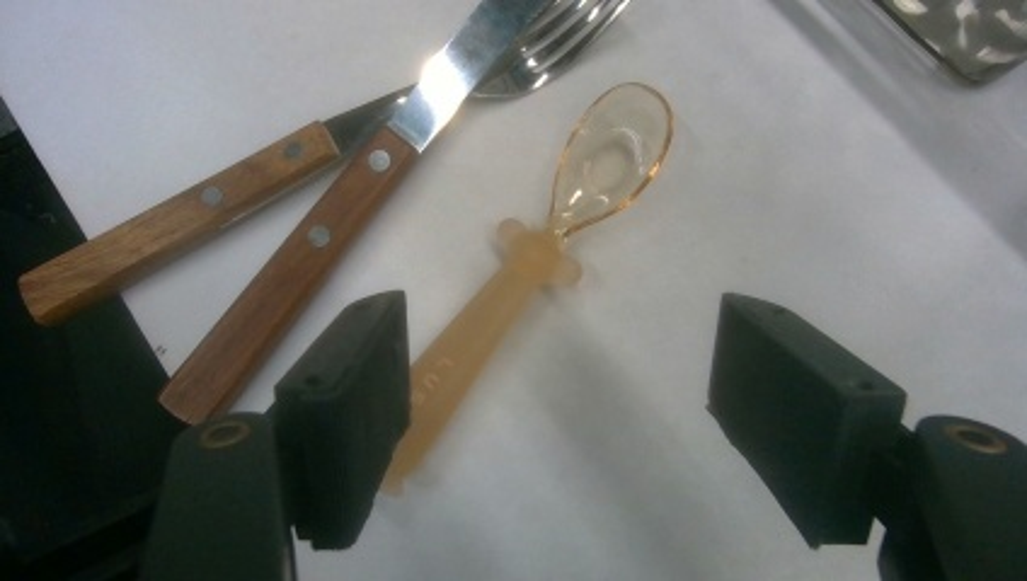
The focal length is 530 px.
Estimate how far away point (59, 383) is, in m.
0.157
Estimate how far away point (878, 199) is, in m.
0.156
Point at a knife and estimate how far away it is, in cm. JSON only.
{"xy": [204, 386], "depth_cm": 13.9}
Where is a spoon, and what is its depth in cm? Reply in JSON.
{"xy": [611, 160], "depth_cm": 16.0}
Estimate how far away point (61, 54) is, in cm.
17.1
